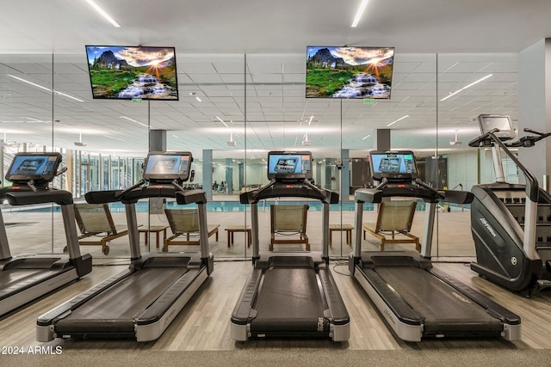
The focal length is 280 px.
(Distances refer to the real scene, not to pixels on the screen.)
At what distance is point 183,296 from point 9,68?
19.5ft

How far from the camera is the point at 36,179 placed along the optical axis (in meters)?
3.34

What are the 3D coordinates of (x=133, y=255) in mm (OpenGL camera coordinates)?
(-1816, -922, -3537)

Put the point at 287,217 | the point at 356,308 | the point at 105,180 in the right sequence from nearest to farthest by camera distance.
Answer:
the point at 356,308 < the point at 287,217 < the point at 105,180

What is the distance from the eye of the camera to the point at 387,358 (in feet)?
6.52

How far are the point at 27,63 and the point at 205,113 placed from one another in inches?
153

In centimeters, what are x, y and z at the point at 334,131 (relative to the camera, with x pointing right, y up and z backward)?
(221, 197, -1040)

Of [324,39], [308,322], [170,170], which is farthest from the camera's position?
[324,39]

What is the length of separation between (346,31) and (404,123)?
20.8 ft

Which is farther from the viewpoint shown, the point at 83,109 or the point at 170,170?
the point at 83,109

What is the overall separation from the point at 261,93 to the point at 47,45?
3.86m

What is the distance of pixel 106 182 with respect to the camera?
52.2 ft

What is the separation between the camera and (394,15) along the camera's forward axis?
349cm

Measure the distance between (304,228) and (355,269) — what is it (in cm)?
152

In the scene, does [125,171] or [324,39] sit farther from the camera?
[125,171]

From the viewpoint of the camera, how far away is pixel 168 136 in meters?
8.74

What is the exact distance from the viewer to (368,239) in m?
5.79

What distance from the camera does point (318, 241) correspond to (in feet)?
18.5

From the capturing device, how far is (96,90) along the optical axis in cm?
401

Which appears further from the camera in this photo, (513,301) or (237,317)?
(513,301)

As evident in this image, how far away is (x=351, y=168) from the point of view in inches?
241

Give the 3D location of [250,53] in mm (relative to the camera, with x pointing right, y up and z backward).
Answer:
(-401, 2125, -4535)

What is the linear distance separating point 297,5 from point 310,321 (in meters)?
3.40
